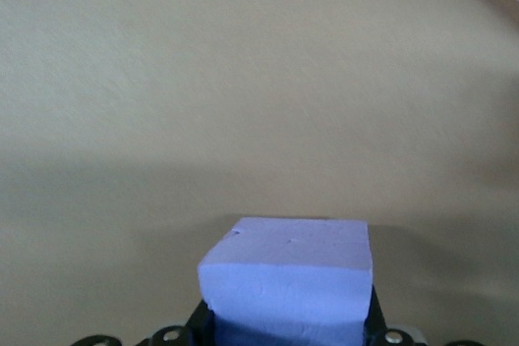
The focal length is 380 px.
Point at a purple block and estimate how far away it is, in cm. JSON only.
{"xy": [286, 283], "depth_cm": 12.7}
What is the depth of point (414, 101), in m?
0.206
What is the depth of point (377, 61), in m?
0.204
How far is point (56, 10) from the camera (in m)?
0.198
